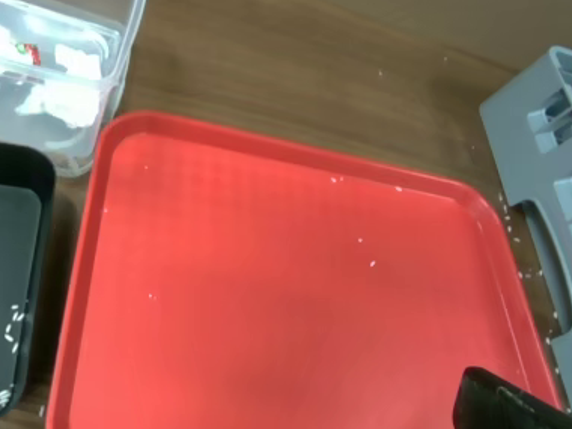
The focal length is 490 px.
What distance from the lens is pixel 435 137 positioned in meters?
0.588

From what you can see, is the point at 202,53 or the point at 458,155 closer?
the point at 202,53

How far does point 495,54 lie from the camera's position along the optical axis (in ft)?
2.384

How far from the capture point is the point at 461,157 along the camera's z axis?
589 millimetres

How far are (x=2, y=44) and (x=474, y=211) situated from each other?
475mm

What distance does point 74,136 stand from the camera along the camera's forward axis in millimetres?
364

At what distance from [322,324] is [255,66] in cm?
28.5

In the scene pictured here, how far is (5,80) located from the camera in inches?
13.86

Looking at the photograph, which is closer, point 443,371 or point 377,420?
point 377,420

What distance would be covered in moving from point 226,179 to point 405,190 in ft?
0.633

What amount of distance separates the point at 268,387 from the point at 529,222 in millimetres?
370

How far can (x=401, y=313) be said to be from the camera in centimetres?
43.3

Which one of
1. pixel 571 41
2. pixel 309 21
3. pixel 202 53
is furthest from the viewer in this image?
pixel 571 41

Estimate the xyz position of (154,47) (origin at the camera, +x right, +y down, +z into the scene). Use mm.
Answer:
(-134, -169, 481)

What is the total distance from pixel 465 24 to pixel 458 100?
116mm

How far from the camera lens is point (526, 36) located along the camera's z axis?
2.304 ft

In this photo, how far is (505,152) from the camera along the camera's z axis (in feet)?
1.965

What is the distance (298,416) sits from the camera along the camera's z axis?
0.349m

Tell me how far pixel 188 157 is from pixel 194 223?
0.218 ft

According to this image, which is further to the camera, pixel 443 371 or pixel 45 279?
pixel 443 371

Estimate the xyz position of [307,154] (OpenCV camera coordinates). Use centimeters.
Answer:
(1.9, -5.7, 46.9)

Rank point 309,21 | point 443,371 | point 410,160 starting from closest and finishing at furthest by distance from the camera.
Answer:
point 443,371, point 410,160, point 309,21

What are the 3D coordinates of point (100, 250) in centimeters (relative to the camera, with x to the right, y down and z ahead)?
(-13.8, 2.7, 34.7)
